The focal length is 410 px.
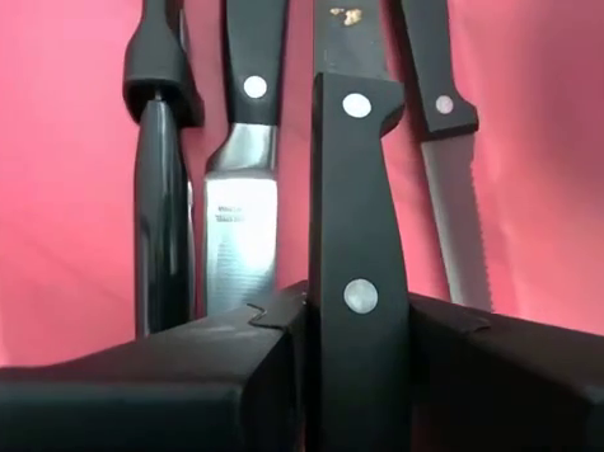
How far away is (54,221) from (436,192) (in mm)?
122

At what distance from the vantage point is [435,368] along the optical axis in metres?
0.063

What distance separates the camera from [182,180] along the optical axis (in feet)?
0.344

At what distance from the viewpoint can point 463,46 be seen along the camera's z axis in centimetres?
14.6

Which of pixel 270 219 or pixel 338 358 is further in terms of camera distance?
pixel 270 219

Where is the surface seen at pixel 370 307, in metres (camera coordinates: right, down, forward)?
(0.012, 0.015, 0.073)

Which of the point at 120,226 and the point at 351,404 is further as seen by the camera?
the point at 120,226

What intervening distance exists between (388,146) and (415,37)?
0.036 m

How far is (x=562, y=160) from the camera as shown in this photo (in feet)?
0.469

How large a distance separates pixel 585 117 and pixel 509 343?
0.434 ft

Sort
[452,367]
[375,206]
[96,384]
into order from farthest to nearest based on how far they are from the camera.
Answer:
1. [375,206]
2. [452,367]
3. [96,384]

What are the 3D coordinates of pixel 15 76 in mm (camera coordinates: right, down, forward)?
(-88, -46, 128)

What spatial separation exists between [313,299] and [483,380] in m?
0.034

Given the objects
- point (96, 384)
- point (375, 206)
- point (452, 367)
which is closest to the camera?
point (96, 384)

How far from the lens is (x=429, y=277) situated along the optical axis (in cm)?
14.0

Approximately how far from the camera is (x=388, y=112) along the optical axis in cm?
9.2

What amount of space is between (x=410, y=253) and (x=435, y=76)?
0.059 m

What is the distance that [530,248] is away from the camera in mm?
143

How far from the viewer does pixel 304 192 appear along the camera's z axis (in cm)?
13.4

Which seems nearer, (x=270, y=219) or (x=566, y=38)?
(x=270, y=219)

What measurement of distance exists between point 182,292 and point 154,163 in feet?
0.107

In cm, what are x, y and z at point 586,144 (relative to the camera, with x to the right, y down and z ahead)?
(10.2, -2.9, 14.5)

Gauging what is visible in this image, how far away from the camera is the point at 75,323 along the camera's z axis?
127mm
